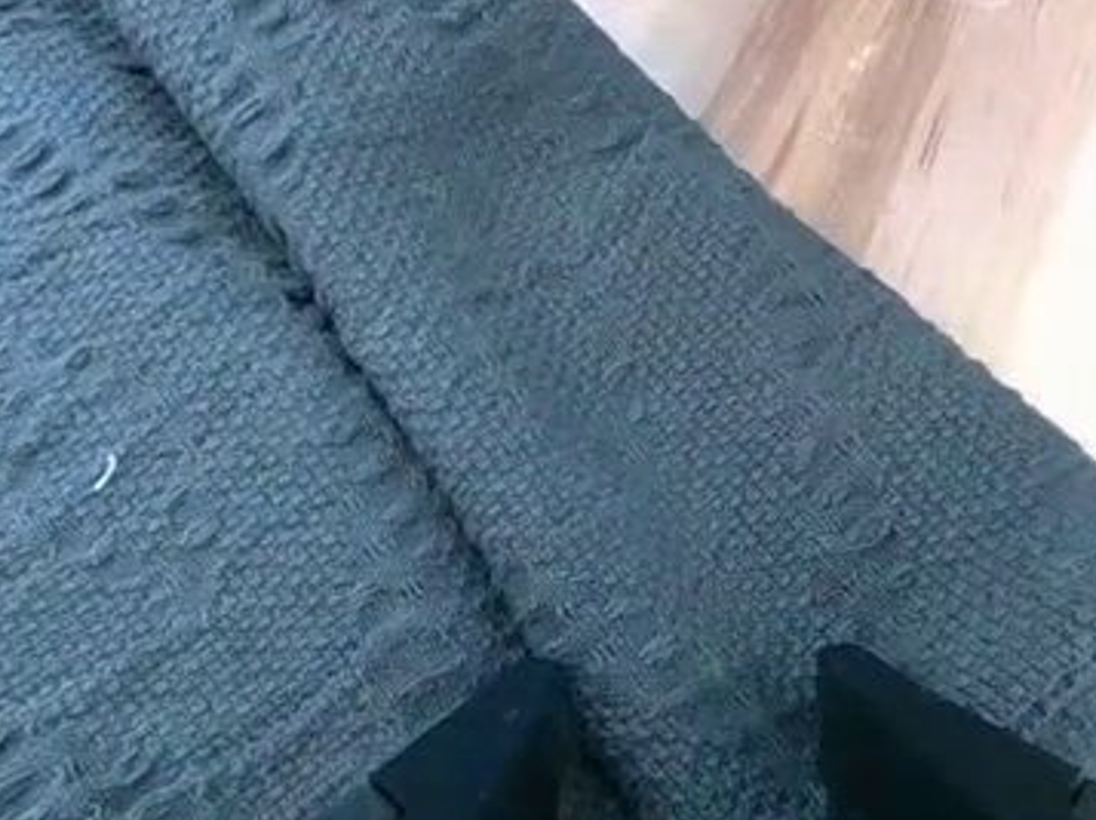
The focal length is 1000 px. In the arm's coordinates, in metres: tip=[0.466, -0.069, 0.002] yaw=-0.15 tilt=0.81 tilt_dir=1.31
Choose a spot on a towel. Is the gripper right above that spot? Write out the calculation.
Towel: pixel (695, 710)
Where the gripper would land: (699, 710)
Error right in the picture ~ -0.001 m
Error up in the picture ~ 0.000 m
Picture right, in the arm's axes = (cos(yaw), sin(yaw)) = (cos(-0.15), sin(-0.15)) = (0.989, -0.149)
Picture up, in the arm's axes = (-sin(yaw), cos(yaw)) = (0.149, 0.989)
Move = error right * picture right + error up * picture up = -0.001 * (0.989, -0.149) + 0.000 * (0.149, 0.989) = (-0.001, 0.000) m
New position = tip + move = (0.466, -0.069) + (-0.001, 0.000) = (0.465, -0.069) m
Distance to move = sqrt((-0.001)**2 + 0.000**2) = 0.001 m
Lined up (within 0.02 m)? 0.001 < 0.02, so yes
